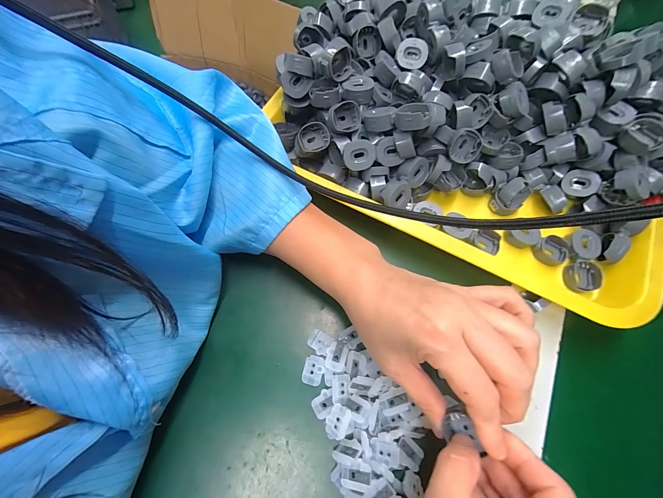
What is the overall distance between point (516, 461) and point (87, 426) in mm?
228

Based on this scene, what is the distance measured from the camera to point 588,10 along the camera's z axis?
24.5 centimetres

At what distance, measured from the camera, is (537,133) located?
0.859 ft

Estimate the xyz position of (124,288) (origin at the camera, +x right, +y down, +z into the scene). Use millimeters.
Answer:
(-132, 25, 181)

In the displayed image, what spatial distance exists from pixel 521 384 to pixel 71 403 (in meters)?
0.22

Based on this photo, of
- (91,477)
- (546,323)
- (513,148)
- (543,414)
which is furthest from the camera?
(513,148)

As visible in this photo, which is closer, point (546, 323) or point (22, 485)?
point (22, 485)

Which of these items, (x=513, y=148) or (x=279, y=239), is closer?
(x=279, y=239)

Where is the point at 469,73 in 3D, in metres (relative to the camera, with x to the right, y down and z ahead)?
(0.120, -0.153, 0.247)

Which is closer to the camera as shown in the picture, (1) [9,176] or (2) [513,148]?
(1) [9,176]

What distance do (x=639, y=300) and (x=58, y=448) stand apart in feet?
1.28

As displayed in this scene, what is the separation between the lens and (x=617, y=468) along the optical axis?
22.8 centimetres

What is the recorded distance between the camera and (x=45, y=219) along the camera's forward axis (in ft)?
0.40

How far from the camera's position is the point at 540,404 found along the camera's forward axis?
22.6 centimetres

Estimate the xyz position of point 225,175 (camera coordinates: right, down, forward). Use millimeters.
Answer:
(-83, -58, 223)

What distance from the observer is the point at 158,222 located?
0.526ft

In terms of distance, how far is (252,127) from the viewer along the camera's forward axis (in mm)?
231

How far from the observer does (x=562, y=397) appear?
0.27 meters

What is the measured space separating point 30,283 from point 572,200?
41.8 cm

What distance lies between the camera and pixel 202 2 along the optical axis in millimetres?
850

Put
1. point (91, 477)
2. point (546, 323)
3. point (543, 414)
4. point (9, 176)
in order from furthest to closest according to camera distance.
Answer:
point (546, 323)
point (543, 414)
point (91, 477)
point (9, 176)

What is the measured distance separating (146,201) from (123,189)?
1.2cm

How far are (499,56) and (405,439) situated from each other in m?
0.32
